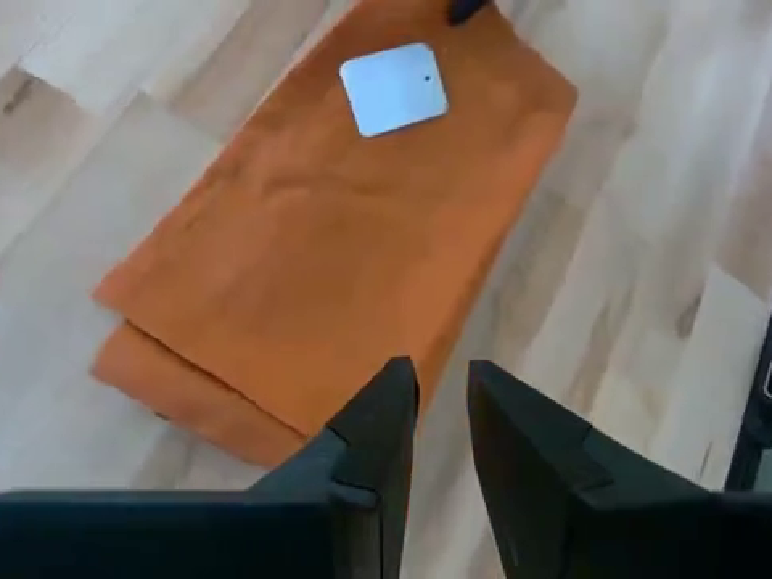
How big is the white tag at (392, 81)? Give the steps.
Physical size ≈ 3.8 cm
Opposite edges: (383, 51), (405, 126)
Size in pixels = √((405 − 383)² + (126 − 51)²) = 78 px
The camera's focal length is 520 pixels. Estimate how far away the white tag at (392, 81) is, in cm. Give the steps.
Depth = focal length × physical size / size in pixels = 520 × 3.8 / 78 = 25.3 cm
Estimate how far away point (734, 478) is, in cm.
29.0
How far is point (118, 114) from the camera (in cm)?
22.0
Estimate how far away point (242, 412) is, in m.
0.208
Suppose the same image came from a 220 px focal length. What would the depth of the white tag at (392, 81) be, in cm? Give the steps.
Depth = focal length × physical size / size in pixels = 220 × 3.8 / 78 = 10.7 cm
